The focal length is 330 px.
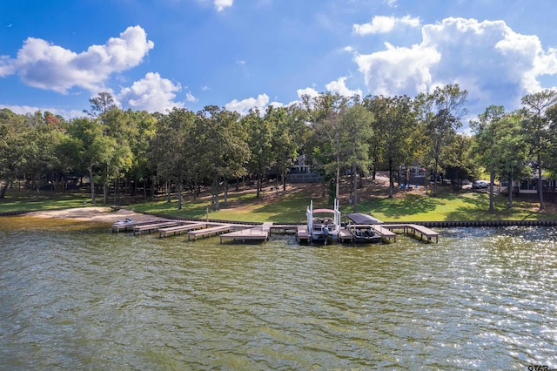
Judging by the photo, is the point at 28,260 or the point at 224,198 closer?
the point at 28,260

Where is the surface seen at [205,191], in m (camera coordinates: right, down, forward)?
(-16.38, 1.27, 74.00)

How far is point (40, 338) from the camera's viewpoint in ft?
44.7

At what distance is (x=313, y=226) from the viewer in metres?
33.4

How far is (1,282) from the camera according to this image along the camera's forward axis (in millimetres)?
20312

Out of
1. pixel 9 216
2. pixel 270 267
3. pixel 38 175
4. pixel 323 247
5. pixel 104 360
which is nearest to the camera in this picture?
pixel 104 360

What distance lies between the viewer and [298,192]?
205ft

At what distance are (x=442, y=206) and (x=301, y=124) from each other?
1072 inches

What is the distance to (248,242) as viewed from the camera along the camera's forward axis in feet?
108

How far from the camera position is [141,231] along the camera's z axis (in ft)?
125

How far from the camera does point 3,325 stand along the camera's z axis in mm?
14742

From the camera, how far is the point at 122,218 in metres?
48.2

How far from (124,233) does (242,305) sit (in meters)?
26.1

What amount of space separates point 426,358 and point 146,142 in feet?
209

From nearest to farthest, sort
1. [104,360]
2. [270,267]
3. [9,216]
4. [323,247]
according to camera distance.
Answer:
[104,360]
[270,267]
[323,247]
[9,216]

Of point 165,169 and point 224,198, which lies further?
point 224,198

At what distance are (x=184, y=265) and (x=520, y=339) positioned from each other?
20.0 metres

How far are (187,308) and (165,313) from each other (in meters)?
1.05

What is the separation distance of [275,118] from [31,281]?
53863mm

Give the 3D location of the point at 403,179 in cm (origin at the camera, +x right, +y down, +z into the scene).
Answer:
(2741, -124, 7206)

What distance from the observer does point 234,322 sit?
584 inches

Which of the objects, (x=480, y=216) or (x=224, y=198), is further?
(x=224, y=198)

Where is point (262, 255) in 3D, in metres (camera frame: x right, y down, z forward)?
(-1.34, 5.82, 27.28)
